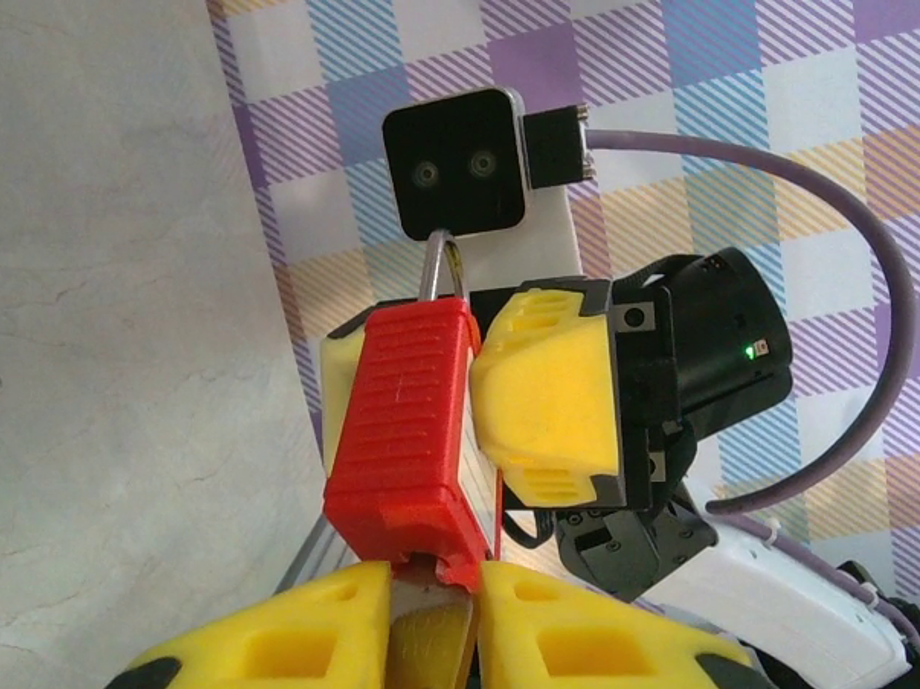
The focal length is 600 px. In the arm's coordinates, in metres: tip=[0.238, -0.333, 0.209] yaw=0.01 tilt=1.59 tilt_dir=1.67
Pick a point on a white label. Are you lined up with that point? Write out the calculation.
White label: at (476, 471)
Going straight down, the gripper lands at: (434, 594)
Offset right in the image ≈ -0.010 m (measured parallel to the ground, though from here the point appears right of the landing spot)
Offset up in the image ≈ 0.017 m
Image right, in the arm's axes = (cos(yaw), sin(yaw)) = (cos(0.01), sin(0.01)) = (1.000, 0.010)
Image up, in the arm's axes = (-sin(yaw), cos(yaw)) = (-0.010, 1.000)
Move = offset right · image right + offset up · image up = -0.010 · (1.000, 0.010) + 0.017 · (-0.010, 1.000) = (-0.010, 0.017) m
Target = tip + move = (0.238, -0.333) + (-0.010, 0.017) = (0.228, -0.316) m
Distance to move = √((-0.010)² + 0.017²) = 0.01972 m
Lined up (within 0.02 m)? 0.01972 < 0.02, so yes
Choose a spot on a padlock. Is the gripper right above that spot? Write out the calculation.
Padlock: at (412, 487)
Going straight down, the gripper lands at: (434, 594)
Offset right in the image ≈ -0.019 m
Offset up in the image ≈ 0.001 m
Image right, in the arm's axes = (cos(yaw), sin(yaw)) = (cos(0.01), sin(0.01)) = (1.000, 0.010)
Image up, in the arm's axes = (-sin(yaw), cos(yaw)) = (-0.010, 1.000)
Move = offset right · image right + offset up · image up = -0.019 · (1.000, 0.010) + 0.001 · (-0.010, 1.000) = (-0.019, 0.001) m
Target = tip + move = (0.238, -0.333) + (-0.019, 0.001) = (0.219, -0.332) m
Distance to move = √((-0.019)² + 0.001²) = 0.019 m
Lined up (within 0.02 m)? 0.019 < 0.02, so yes
